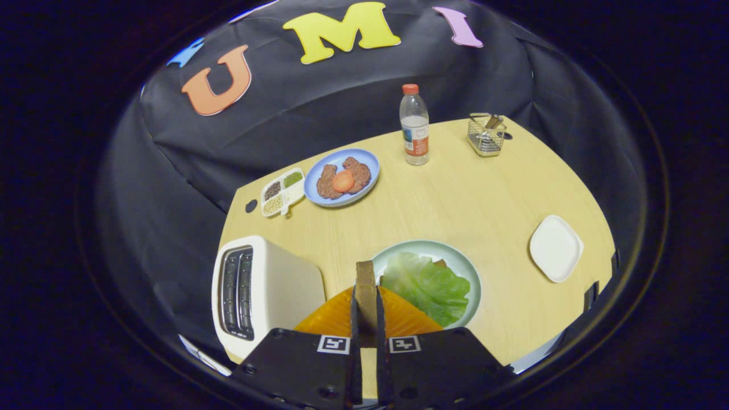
* **the white toaster located at [267, 290] depth (from camera):** 16 centimeters
* **the blue plate located at [319, 171] camera range:** 50 centimeters
* **measured depth of the pale green plate located at [467, 267]:** 25 centimeters
* **measured distance the pale green plate located at [467, 267] to the white toaster located at [267, 290]:** 28 centimeters
